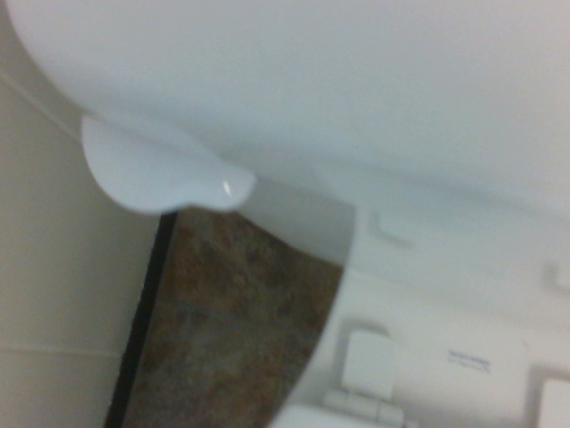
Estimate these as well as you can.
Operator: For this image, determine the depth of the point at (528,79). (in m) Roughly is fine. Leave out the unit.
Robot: 0.21
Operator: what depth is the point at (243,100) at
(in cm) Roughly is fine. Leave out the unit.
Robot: 23
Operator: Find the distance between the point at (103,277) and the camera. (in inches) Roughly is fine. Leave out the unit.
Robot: 31
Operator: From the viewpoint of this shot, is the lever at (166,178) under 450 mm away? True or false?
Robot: true
